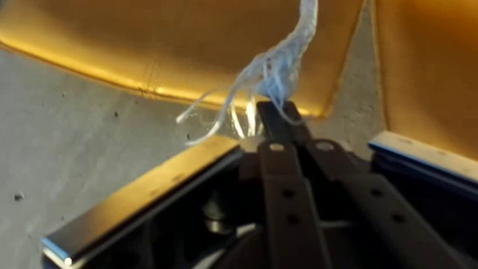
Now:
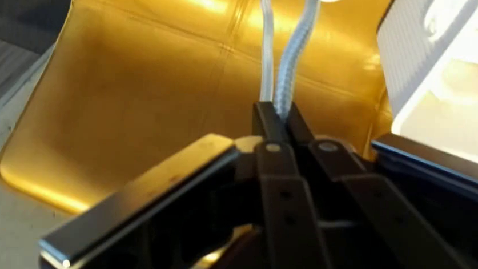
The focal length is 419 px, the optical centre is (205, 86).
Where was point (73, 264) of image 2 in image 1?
on the gripper
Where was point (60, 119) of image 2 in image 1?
out of view
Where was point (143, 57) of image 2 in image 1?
out of view
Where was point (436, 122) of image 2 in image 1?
out of view
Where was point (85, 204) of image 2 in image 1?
[77, 57]
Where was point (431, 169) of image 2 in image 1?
on the gripper
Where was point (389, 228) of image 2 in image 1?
on the gripper
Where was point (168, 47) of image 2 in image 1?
out of view
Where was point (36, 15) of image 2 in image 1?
out of view
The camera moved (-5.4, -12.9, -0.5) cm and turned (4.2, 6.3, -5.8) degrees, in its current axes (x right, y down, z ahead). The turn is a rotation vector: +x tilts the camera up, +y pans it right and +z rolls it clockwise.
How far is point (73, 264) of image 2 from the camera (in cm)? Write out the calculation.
In image 1: it moves with the camera, so can't triangulate
Depth ≈ 8.1 cm
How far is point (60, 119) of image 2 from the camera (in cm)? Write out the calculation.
In image 1: out of view, so can't triangulate
Depth ≈ 44.9 cm
